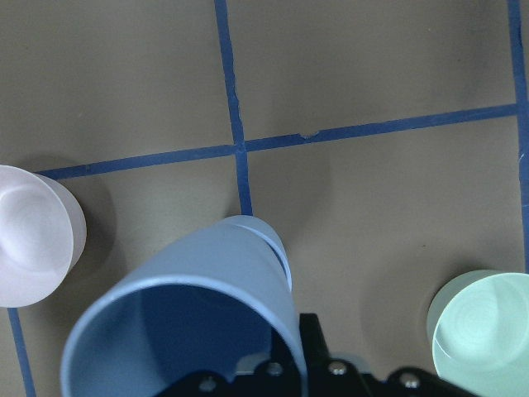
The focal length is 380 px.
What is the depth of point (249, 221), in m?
0.324
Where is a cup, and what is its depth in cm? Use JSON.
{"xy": [43, 225], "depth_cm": 34.5}
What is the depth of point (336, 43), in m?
0.324
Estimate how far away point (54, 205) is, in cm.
33.7
